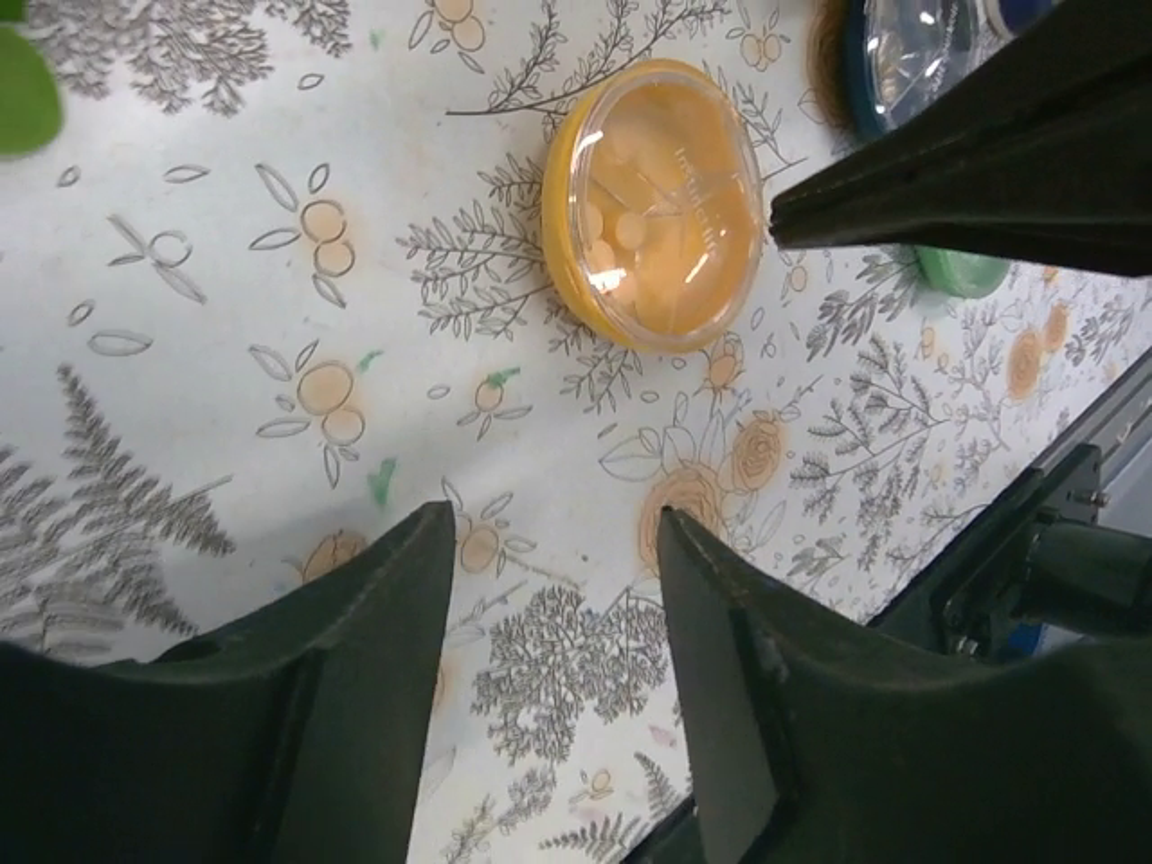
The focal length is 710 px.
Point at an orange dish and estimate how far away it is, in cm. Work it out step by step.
Location: (665, 202)
Endpoints: (653, 60), (653, 351)
Size in pixels = 351 - 60 = 291 px
Physical size ≈ 7.4 cm
Depth = focal length · physical size / size in pixels = 710 · 7.4 / 291 = 18.1 cm
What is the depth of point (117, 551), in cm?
14.1
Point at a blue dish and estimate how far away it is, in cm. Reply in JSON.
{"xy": [909, 54], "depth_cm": 24.3}
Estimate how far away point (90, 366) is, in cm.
13.3
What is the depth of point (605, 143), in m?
0.18
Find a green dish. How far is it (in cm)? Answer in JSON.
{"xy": [963, 270], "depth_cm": 29.0}
